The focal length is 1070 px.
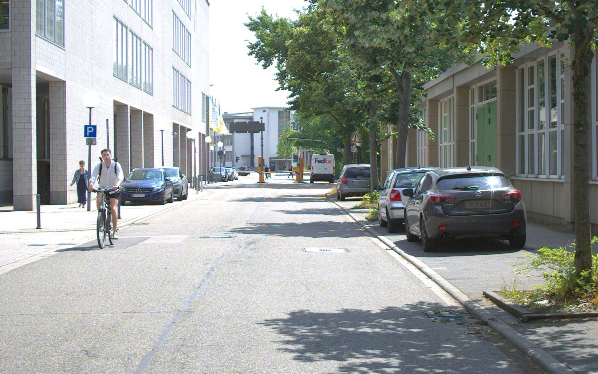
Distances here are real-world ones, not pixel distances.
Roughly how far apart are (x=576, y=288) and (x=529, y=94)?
774 inches

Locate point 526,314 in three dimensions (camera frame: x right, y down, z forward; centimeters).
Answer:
(225, 128, 1046)

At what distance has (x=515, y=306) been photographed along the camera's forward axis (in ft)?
36.4

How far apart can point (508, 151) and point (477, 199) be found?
1279 centimetres

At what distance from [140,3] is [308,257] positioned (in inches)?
1719

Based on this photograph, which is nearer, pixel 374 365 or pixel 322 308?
pixel 374 365

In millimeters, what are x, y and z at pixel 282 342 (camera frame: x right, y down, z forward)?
(-127, 1376, 9309)

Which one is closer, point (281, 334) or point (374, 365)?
point (374, 365)

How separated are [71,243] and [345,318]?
471 inches

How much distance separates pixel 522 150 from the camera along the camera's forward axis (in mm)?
30131

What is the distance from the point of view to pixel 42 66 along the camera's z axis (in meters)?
35.8

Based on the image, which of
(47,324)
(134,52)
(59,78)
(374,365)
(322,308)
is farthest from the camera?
(134,52)

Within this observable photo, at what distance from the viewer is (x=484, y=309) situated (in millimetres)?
11427

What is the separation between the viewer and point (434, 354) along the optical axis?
8.82 metres

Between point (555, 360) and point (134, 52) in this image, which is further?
point (134, 52)

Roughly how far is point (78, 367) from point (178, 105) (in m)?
69.8

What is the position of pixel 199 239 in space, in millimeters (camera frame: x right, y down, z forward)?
(-2049, 1167, 22424)

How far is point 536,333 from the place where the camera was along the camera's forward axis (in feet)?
32.2

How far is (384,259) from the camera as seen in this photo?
17.6 meters

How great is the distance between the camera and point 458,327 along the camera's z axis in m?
10.4

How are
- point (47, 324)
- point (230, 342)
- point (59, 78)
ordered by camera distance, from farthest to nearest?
point (59, 78), point (47, 324), point (230, 342)

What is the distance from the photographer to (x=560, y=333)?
31.7ft

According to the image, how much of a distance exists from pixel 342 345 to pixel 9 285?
6498 mm
